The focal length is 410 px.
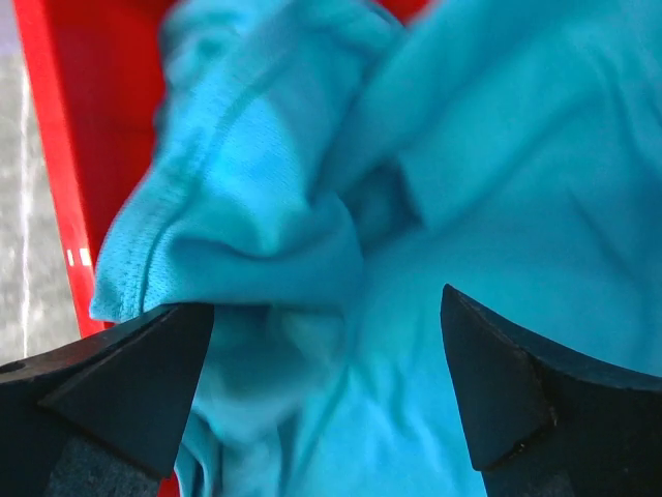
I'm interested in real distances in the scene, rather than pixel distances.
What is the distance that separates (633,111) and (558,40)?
47 millimetres

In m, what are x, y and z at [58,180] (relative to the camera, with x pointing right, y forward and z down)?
(-0.105, 0.151, -0.025)

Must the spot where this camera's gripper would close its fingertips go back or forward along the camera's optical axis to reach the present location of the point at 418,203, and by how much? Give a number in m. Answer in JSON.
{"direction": "forward", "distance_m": 0.046}

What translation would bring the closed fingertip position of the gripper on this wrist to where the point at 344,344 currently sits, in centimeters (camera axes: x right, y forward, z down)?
(0.8, 5.7, 3.1)

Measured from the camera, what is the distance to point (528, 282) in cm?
20.0

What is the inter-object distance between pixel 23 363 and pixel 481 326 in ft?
0.34

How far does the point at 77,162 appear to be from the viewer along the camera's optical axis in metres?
0.15

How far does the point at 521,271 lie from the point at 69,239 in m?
0.20

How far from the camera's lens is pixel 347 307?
198 mm

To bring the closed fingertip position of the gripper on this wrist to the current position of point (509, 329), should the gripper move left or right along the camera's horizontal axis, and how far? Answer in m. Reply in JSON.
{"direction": "right", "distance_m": 0.048}

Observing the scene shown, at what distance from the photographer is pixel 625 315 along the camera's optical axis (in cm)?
19.6

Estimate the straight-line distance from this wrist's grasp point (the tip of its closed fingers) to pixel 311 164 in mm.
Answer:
48

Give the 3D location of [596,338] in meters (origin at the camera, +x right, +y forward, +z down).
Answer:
(0.126, 0.198, 0.045)

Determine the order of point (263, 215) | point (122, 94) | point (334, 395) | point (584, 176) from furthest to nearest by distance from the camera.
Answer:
1. point (334, 395)
2. point (584, 176)
3. point (122, 94)
4. point (263, 215)

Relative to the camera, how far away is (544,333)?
20.1cm

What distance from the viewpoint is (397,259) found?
0.673 feet

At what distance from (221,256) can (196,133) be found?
43mm

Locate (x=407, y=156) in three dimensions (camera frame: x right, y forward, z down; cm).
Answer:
(3.2, 19.2, -4.2)

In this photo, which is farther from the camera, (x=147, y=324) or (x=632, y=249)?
(x=632, y=249)

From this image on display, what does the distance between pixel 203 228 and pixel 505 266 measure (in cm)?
14.5

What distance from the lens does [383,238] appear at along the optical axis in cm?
20.4

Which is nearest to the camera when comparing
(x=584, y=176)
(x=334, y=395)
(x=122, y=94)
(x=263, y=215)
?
(x=263, y=215)

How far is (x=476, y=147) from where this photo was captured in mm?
191

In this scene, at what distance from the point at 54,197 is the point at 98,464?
11.2cm

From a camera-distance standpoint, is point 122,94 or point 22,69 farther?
point 22,69

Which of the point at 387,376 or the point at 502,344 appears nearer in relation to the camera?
the point at 502,344

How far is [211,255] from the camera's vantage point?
0.13 metres
